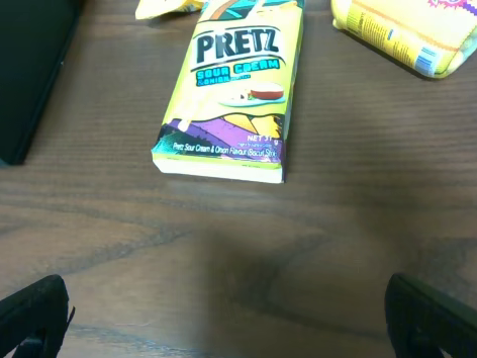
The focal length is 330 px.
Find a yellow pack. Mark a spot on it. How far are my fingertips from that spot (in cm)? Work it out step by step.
Where the fingertips would meet: pixel (220, 301), depth ≈ 9.5 cm
Yellow pack: pixel (225, 125), depth ≈ 18.9 cm
Ahead = object depth - fingertip depth = 18.9 - 9.5 = 9.4 cm
Right of the fingertips ≈ 0.3 cm
Down from the fingertips ≈ -6.6 cm
Total distance = sqrt(ahead^2 + right^2 + down^2) = sqrt(9.4^2 + 0.3^2 + (-6.6)^2) = 11.5 cm
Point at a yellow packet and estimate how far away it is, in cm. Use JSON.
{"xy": [430, 31], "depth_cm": 19.4}
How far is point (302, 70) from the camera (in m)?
0.239
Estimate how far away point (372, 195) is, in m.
0.188
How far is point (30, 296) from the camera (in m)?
0.080
